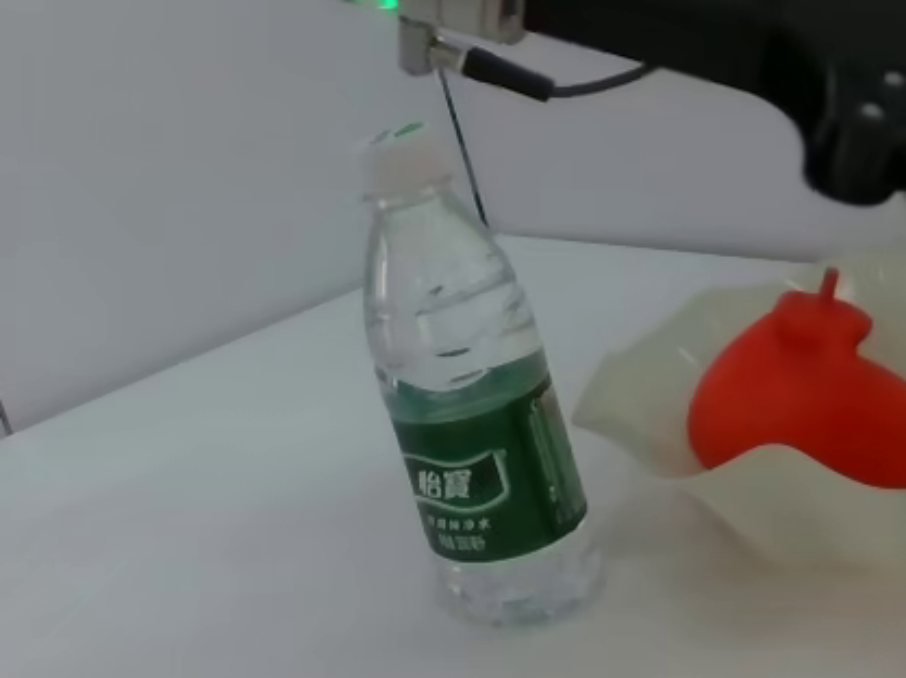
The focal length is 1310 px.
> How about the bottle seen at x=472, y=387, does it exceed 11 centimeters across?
no
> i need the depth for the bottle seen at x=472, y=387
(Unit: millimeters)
I'd say 445 millimeters.
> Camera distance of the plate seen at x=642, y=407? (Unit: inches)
Close to 20.2 inches.
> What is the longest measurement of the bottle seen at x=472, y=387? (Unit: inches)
Roughly 7.0 inches at its longest.
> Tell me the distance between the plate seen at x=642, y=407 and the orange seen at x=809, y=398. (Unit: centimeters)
Roughly 6.7 centimeters.
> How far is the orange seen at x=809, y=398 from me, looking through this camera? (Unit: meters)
It's 0.466 meters away.
